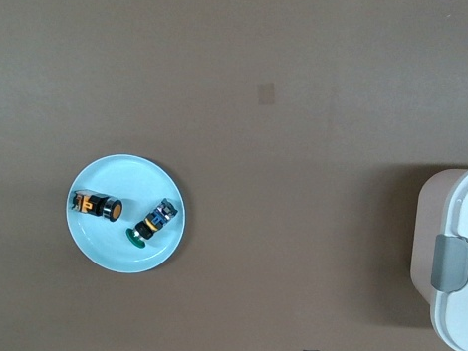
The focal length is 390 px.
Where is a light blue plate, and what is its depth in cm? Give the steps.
Position in the image: (125, 177)
Endpoints: (82, 171), (169, 257)
Size in the image = sqrt((169 - 82)^2 + (257 - 171)^2) = 122 px
Physical size: about 18.8 cm
Depth = focal length * physical size / size in the image = 390 * 18.8 / 122 = 60.1 cm
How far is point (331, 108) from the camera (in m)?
0.553
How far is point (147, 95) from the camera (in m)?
0.569
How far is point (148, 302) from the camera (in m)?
0.635
